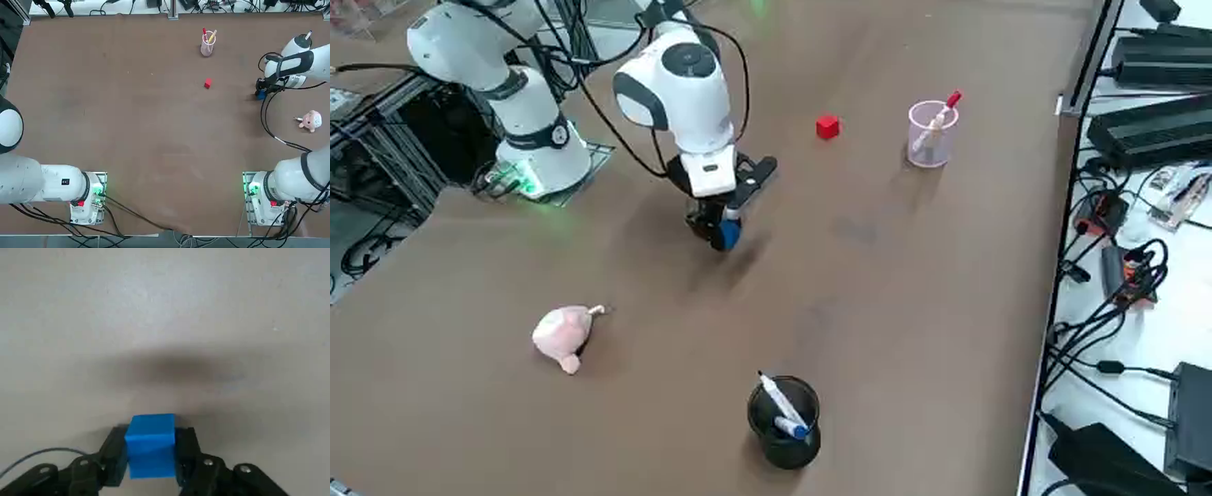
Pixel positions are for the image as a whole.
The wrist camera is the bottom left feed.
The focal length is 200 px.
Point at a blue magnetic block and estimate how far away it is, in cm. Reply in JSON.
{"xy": [151, 445], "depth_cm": 12.7}
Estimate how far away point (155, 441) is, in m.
0.126
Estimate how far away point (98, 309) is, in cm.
15.3
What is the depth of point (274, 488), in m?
0.084
